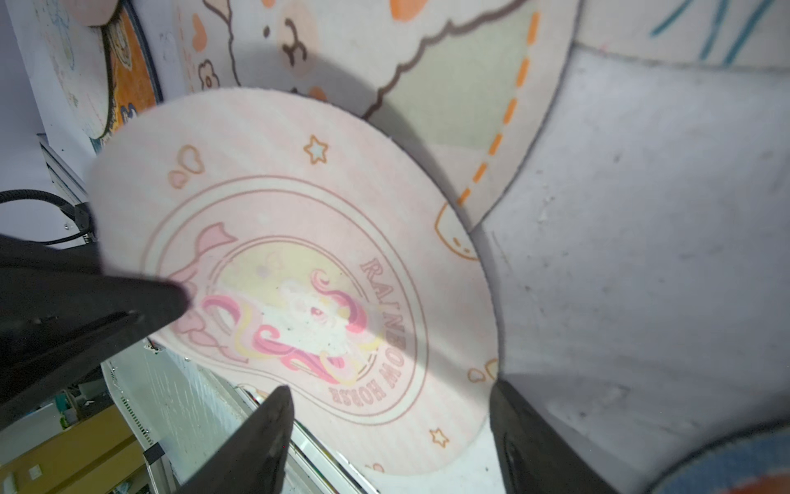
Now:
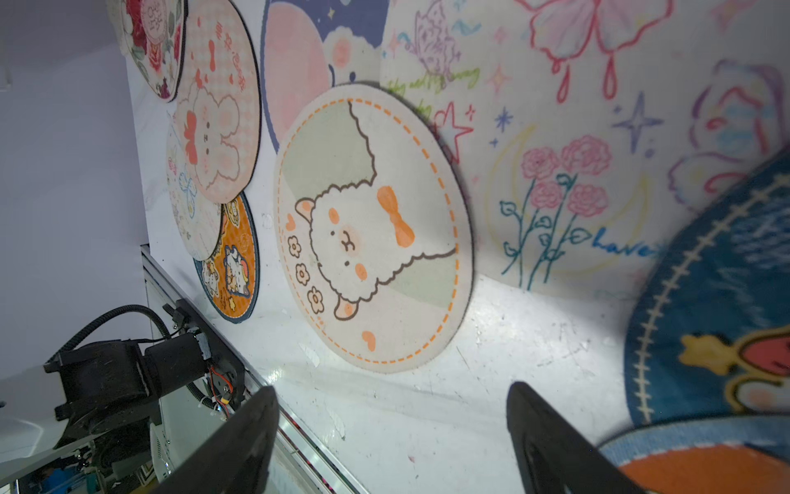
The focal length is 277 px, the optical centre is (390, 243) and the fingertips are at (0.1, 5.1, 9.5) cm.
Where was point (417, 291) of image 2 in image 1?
[424, 124]
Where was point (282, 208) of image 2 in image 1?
[183, 7]
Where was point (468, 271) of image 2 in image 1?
[560, 40]
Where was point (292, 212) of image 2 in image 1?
[199, 8]
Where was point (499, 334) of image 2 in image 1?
[597, 198]
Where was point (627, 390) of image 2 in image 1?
out of view
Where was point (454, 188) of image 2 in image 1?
out of view
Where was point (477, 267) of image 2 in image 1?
[581, 32]
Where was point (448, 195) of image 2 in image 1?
out of view
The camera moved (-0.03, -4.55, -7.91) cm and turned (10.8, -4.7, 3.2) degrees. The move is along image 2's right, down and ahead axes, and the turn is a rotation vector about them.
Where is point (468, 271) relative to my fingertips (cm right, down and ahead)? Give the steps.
Match in image 1: (560, 40)
Lens distortion: small
Corrected for the turn = (560, 40) rotated by (-10.8, 4.7, -3.2) degrees = (561, 95)
Disparity in y = 95 - 271 = -176 px
Pixels from centre = 95 - 243 = -148 px
Depth = (focal length * move down - pixels from centre * move ahead) / disparity = (277 * (-4.55) - (-148) * (-7.91)) / (-176) = (-1260.35 - 1170.68) / (-176) = -2431.03 / (-176) = 13.8 cm
Right of the camera = (x - centre x) * depth / focal length = (468 - 390) * 13.8 / 277 = 3.9 cm
Down from the camera = (y - centre y) * depth / focal length = (271 - 243) * 13.8 / 277 = 1.4 cm
Offset = (right, down, depth) - fingertips = (3.9, 1.4, 13.8) - (0.1, 5.1, 9.5) = (3.8, -3.7, 4.3) cm
Between the fingers? no
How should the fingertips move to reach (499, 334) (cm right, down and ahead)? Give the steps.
Match in image 1: (597, 198)
Lens distortion: small
Corrected for the turn = (597, 198) rotated by (-10.8, 4.7, -3.2) degrees = (629, 237)
Disparity in x = 629 - 499 = 130 px
Pixels from centre = 629 - 390 = 239 px
Depth = (focal length * move right - pixels from centre * move ahead) / disparity = (277 * (-0.03) - 239 * (-7.91)) / 130 = (-8.31 - (-1890.49)) / 130 = 1882.18 / 130 = 14.5 cm
Right of the camera ≈ 5.7 cm
Down from the camera ≈ 4.4 cm
Offset = (right, down, depth) - fingertips = (5.7, 4.4, 14.5) - (0.1, 5.1, 9.5) = (5.6, -0.7, 5.0) cm
Between the fingers? no
